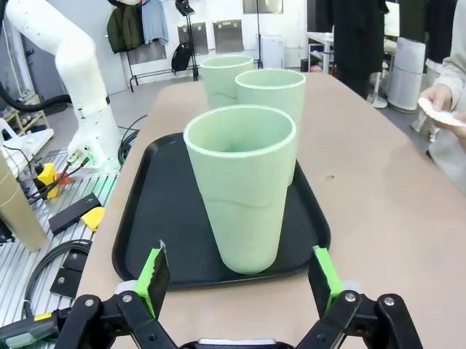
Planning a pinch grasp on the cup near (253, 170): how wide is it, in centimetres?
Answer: roughly 7.2 centimetres
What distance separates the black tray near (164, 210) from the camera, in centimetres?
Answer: roughly 36.1 centimetres
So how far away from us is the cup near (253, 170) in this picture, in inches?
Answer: roughly 7.0 inches
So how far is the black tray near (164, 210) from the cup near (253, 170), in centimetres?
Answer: roughly 22.0 centimetres
